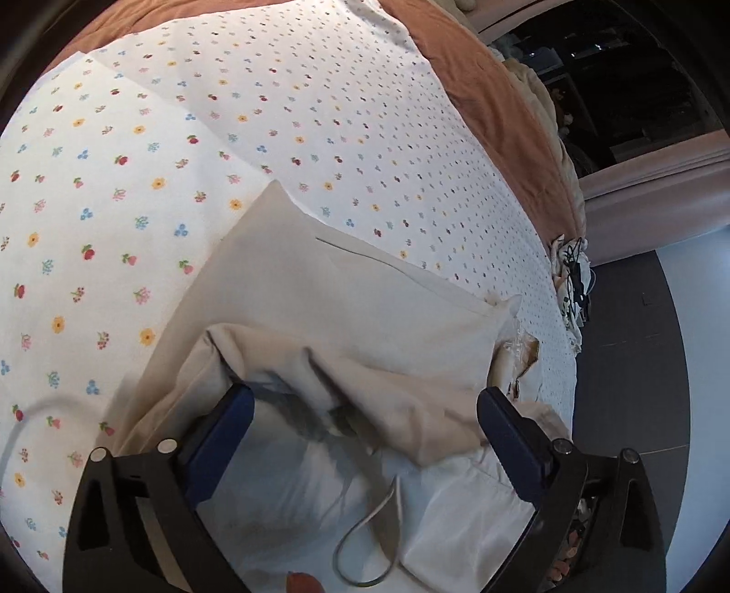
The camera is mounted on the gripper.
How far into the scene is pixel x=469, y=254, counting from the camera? roughly 30.3 centimeters
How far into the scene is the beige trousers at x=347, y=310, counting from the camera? roughly 15.8 centimeters
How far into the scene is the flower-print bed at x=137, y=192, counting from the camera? roughly 9.9 centimeters
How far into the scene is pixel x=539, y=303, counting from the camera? roughly 49.0 centimeters
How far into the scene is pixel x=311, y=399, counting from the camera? roughly 12.0 centimeters
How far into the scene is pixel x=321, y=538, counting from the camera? roughly 12.6 centimeters
